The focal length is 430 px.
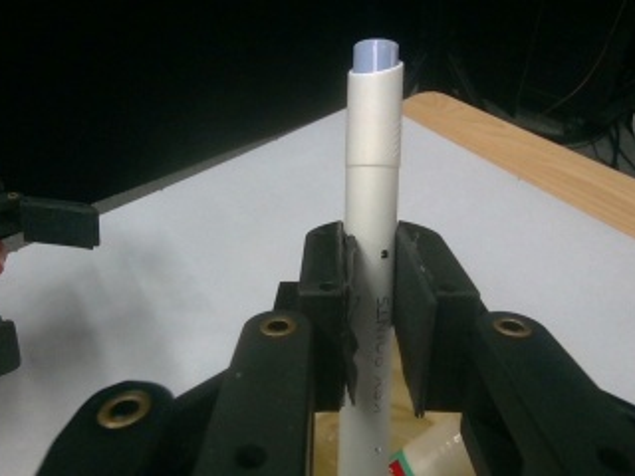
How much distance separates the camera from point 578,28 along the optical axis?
1185 millimetres

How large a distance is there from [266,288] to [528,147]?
30.2 cm

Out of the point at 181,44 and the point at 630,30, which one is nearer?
the point at 181,44

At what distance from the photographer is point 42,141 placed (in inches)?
35.33

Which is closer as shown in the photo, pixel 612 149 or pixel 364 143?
pixel 364 143

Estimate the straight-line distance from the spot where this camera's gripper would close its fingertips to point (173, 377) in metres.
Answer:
0.194

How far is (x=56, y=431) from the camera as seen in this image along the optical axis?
24.5 cm

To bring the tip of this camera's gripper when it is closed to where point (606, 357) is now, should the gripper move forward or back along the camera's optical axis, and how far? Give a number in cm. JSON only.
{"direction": "forward", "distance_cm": 12.9}

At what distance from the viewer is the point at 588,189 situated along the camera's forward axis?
374 mm

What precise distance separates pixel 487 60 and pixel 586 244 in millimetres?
1260

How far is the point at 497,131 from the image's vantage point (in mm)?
452

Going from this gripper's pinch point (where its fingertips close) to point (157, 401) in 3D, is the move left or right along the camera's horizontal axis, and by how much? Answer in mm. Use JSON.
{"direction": "left", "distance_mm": 31}

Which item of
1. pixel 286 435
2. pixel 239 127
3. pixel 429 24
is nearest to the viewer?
pixel 286 435

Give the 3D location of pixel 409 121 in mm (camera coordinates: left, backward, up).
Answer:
(-95, -443, 120)

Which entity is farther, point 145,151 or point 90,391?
point 145,151

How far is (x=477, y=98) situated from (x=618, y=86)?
1.491 feet

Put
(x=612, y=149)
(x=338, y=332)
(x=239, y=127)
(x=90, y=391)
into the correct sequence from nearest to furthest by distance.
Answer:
(x=338, y=332) → (x=90, y=391) → (x=239, y=127) → (x=612, y=149)

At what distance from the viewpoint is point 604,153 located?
1.415 meters

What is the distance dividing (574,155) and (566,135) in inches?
50.19

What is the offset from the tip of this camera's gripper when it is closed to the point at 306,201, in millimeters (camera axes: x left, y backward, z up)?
(20, -257, 38)

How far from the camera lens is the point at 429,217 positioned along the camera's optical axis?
1.115ft

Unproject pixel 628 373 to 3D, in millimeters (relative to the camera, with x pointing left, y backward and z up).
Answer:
(-172, -233, -75)

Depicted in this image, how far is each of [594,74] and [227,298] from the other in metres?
1.411

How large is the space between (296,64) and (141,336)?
0.949 metres

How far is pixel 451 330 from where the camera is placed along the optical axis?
0.232ft

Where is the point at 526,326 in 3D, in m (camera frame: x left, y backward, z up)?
(-0.033, -0.067, -0.014)

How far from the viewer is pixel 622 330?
0.828ft
